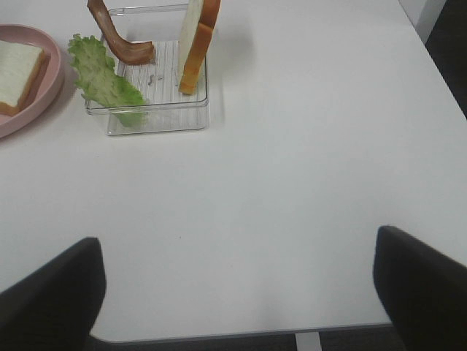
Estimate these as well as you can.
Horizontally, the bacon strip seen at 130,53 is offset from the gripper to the left.
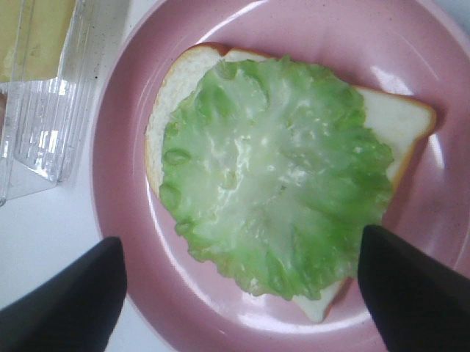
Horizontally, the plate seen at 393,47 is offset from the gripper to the right.
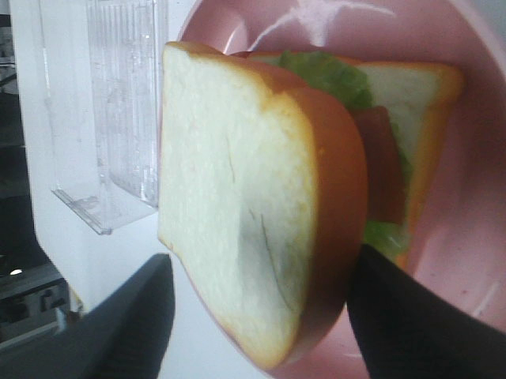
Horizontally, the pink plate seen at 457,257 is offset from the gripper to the right.
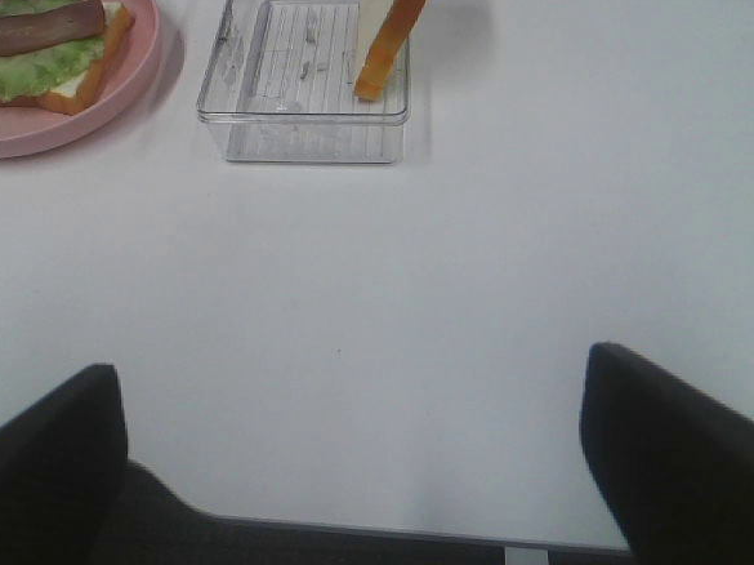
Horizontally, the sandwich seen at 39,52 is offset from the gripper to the left.
